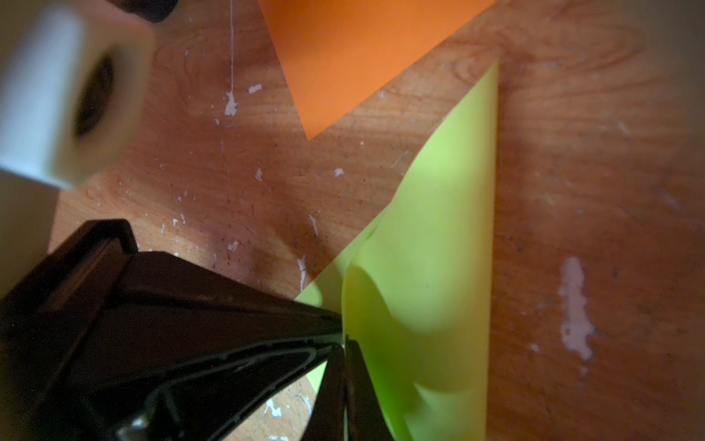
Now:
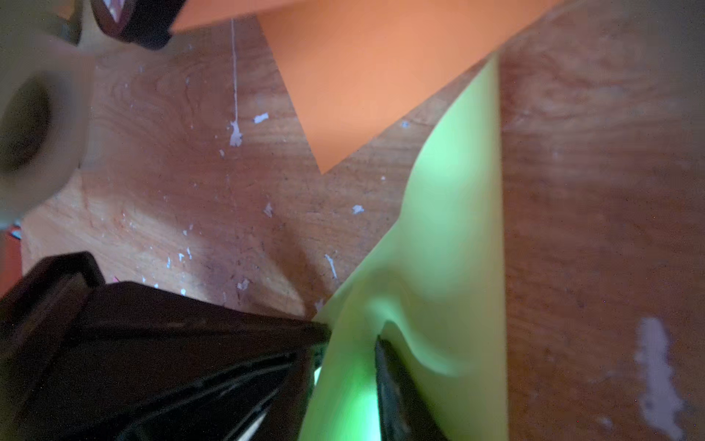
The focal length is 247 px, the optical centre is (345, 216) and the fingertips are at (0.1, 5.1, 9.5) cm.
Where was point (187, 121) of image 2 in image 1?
[185, 91]
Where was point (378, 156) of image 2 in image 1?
[358, 123]
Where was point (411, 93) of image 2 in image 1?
[388, 66]
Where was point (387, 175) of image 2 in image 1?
[365, 140]
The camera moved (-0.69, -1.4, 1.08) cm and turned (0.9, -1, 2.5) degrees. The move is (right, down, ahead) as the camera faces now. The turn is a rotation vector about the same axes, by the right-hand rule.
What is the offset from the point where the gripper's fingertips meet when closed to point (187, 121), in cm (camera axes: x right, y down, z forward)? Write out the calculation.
Match in image 1: (185, 91)
Lens distortion: small, but non-square pixels can throw off triangulation
Depth by eye ≈ 15.9 cm
Right of the camera ≈ -10.2 cm
Down from the camera ≈ -5.7 cm
From the fingertips = (right, down, depth) - fingertips = (-10.2, -5.7, 15.9) - (0.1, 5.1, 9.5) = (-10.3, -10.8, 6.4) cm
Between the fingers? no
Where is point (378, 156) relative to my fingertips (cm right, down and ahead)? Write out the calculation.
Match in image 1: (358, 123)
Lens distortion: small, but non-square pixels can throw off triangulation
Depth by eye ≈ 9.5 cm
Right of the camera ≈ 1.3 cm
Down from the camera ≈ -2.1 cm
From the fingertips = (right, down, depth) - fingertips = (1.3, -2.1, 9.5) - (0.1, 5.1, 9.5) = (1.2, -7.2, 0.0) cm
Between the fingers? no
